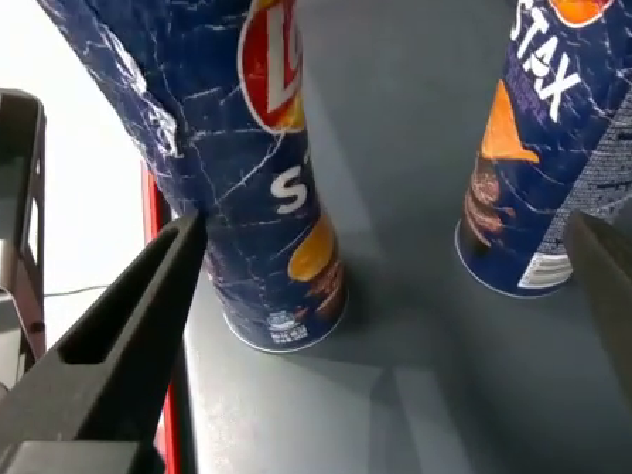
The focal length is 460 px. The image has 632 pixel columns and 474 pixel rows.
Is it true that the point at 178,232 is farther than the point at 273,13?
Yes

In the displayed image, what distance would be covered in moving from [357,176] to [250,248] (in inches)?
6.46

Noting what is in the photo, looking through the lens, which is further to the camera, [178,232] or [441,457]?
[441,457]

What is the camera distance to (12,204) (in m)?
0.453

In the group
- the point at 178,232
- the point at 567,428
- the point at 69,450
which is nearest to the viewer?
the point at 69,450

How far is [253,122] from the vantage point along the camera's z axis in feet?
0.348

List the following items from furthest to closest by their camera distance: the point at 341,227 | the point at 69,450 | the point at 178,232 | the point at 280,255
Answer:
the point at 341,227 → the point at 280,255 → the point at 178,232 → the point at 69,450

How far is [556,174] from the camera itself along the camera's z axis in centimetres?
15.5

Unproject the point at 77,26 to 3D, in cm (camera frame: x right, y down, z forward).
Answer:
(-4.3, -3.9, 8.8)

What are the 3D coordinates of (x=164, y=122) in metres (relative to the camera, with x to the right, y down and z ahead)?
(-0.032, -0.025, 0.102)

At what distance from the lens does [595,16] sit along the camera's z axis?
0.119 metres

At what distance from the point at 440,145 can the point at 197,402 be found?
0.210 meters

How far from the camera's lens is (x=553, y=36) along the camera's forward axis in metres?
0.141

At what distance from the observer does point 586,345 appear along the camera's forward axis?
215 mm

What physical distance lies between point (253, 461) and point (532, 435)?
0.410 ft

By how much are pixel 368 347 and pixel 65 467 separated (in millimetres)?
178

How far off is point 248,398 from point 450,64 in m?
0.272

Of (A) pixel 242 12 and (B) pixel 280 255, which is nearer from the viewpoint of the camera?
(A) pixel 242 12

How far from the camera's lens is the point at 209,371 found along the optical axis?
23.4 centimetres

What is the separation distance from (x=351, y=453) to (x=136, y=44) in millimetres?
183

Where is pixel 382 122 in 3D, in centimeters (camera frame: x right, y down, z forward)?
(4.7, -7.9, 31.9)

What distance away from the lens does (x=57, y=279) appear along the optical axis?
1.580 feet

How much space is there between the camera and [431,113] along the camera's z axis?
0.315m
